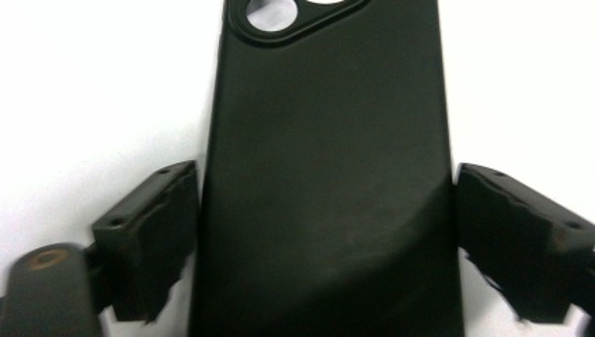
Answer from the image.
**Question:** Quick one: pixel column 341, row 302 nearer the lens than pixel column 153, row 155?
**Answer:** yes

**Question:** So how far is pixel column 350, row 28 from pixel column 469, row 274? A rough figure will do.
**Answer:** 9 cm

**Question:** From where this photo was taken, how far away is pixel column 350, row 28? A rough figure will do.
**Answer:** 10 cm

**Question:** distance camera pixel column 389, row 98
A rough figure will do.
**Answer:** 10 cm

